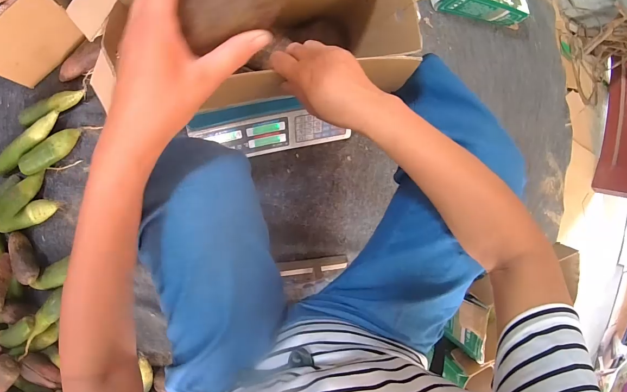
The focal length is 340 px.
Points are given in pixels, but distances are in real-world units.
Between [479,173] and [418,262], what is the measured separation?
5.71 inches

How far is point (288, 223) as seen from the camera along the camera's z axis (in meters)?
0.73

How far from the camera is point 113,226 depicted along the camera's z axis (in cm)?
18.3

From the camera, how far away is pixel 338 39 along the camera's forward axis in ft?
1.83

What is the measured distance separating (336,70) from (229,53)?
13.7 cm

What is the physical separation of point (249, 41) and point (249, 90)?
0.18 m

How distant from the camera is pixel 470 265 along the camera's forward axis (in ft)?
1.18

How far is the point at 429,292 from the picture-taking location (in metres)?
0.39

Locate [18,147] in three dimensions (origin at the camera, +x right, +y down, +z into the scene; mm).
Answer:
(-663, -120, 534)

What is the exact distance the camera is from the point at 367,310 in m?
0.43

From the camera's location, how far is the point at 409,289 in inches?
15.76

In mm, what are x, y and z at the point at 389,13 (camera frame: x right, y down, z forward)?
(121, -266, 433)

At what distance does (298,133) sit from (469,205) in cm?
44.8

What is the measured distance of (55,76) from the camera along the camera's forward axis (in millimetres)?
578

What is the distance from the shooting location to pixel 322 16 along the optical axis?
0.52 m

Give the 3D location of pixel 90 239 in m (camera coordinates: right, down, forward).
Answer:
(-0.145, 0.028, 0.183)

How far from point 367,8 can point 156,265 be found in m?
0.49

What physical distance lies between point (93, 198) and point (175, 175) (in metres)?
0.07
